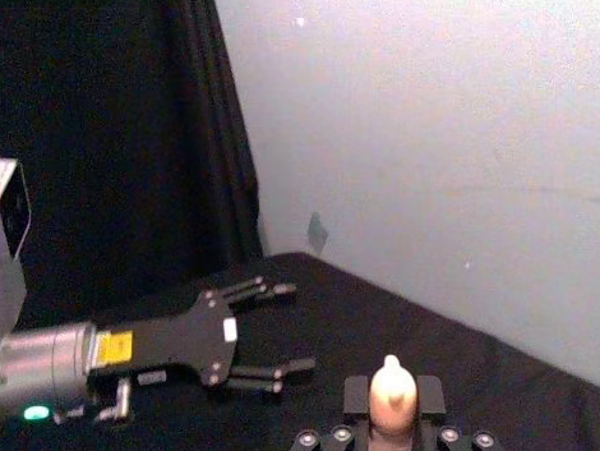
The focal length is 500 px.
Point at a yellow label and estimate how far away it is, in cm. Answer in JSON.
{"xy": [114, 344], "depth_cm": 34.5}
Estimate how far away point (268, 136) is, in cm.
87.2
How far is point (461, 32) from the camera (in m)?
0.482
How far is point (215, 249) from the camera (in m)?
1.003
